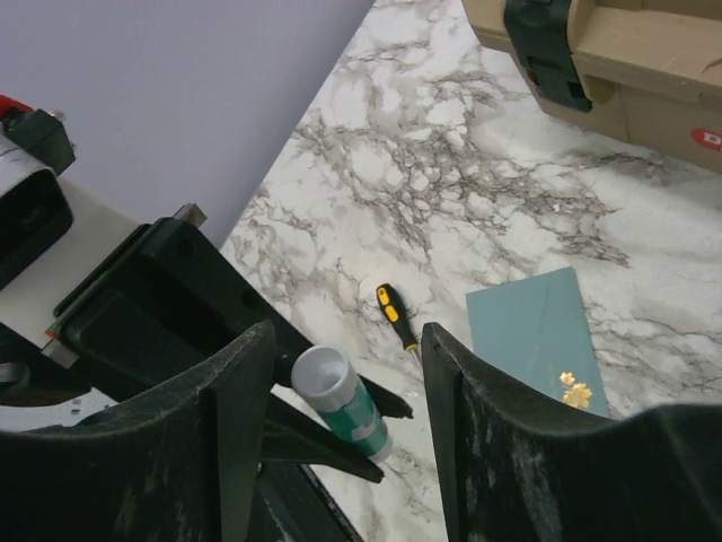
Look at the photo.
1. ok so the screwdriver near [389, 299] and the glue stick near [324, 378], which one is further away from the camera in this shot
The screwdriver
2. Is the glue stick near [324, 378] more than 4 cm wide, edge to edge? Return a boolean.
False
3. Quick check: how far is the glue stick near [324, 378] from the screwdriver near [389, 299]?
35.3 cm
